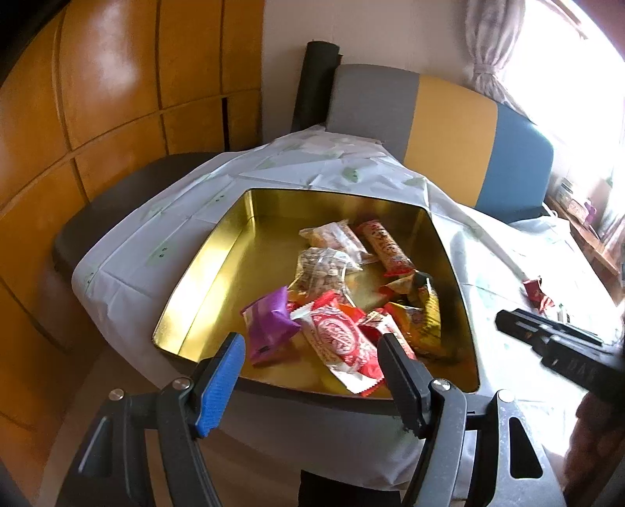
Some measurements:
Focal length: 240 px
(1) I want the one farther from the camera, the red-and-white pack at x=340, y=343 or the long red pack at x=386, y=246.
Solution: The long red pack is the farther one.
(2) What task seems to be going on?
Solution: Picking up or sorting packaged snacks
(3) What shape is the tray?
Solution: The tray is roughly rectangular with low raised sides.
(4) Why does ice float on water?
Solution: Ice floats because it is less dense than liquid water.
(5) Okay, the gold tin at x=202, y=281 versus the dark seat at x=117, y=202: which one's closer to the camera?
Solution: Closer: the gold tin
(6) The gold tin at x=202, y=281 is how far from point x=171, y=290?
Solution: approx 5.6 cm
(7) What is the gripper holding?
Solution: Nothing, as far as can be seen
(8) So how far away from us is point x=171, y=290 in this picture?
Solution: Its depth is about 26.5 cm.
